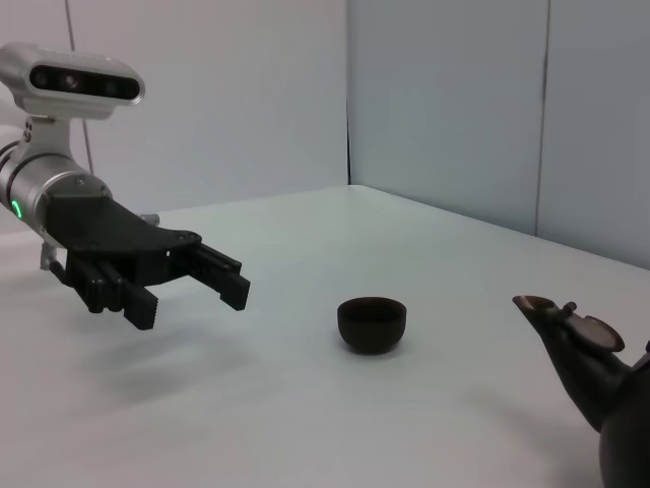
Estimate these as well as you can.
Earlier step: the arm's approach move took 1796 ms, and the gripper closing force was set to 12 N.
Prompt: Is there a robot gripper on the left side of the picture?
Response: Yes, a robot gripper is visible on the left side.

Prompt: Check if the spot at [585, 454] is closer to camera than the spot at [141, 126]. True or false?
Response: True.

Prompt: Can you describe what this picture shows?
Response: A silver and black robot arm with a camera mounted on it reaches over a white surface holding a small dark cup, with another dark object partly visible at the lower right and pale panels behind.

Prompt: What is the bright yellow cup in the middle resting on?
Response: The cup is not bright yellow but dark, and it rests on a white surface.

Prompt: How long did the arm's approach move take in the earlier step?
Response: The approach move took 1796 ms.

